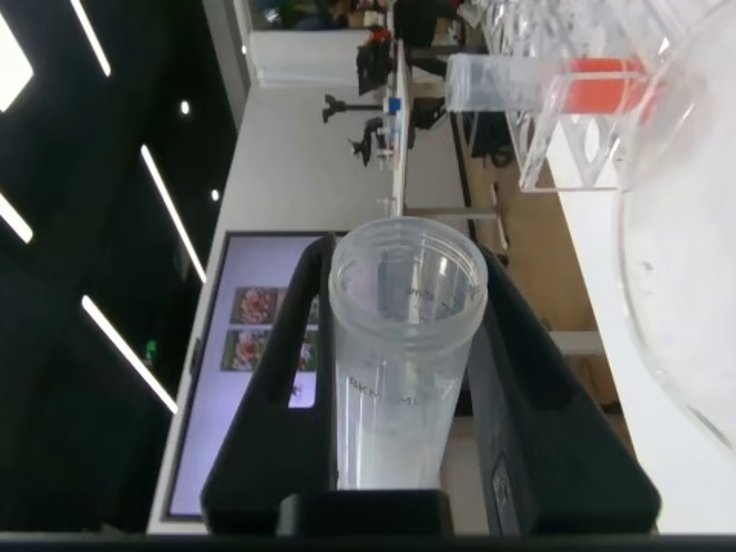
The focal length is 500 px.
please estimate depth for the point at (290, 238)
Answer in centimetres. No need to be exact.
Around 356 centimetres.
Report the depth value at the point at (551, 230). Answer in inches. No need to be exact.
Around 94 inches.
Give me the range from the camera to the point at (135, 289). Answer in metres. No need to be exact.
Around 4.85 metres.
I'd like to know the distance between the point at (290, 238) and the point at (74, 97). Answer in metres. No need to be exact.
Around 2.37 metres.
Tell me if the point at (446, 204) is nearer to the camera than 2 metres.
Nope.
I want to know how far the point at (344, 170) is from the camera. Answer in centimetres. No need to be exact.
Around 409 centimetres.
